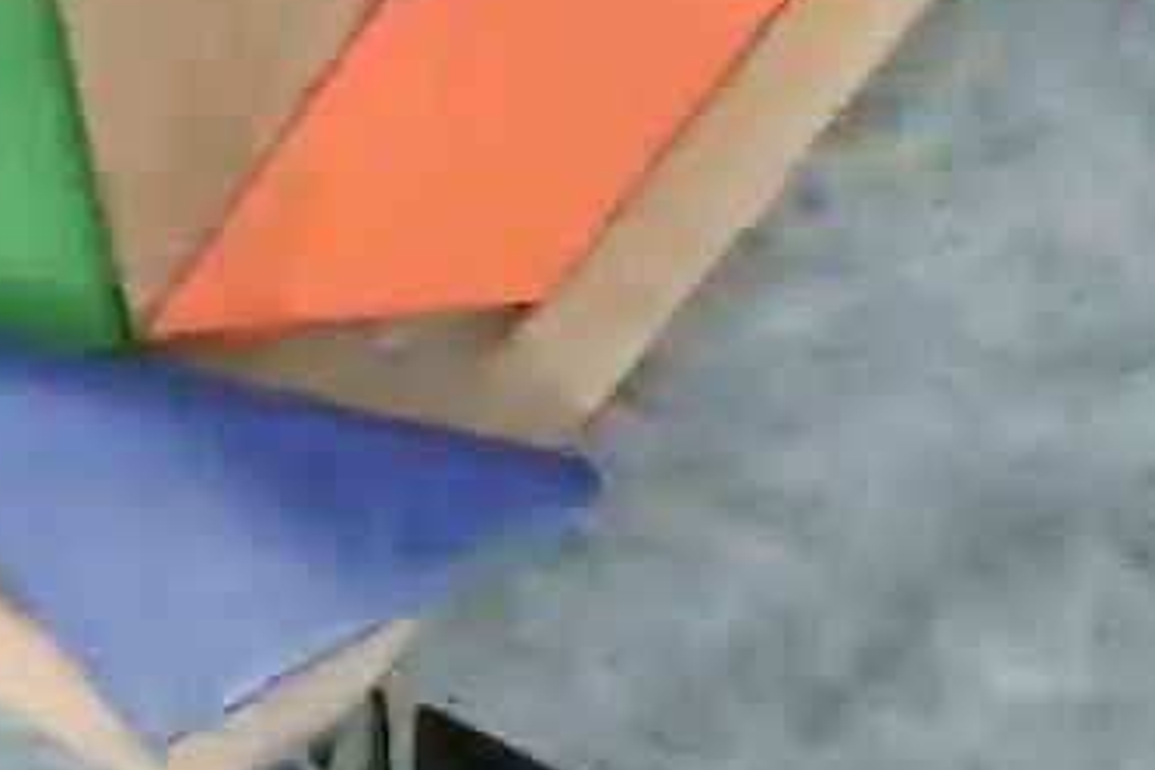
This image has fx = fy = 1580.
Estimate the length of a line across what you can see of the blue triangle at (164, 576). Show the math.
Physical size ≈ 3.2 cm
Opposite edges: (129, 723), (213, 375)
Size in pixels = √((213 − 129)² + (723 − 375)²) = 358 px
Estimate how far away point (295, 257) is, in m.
0.13
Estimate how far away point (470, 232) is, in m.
0.13
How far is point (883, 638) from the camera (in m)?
0.16
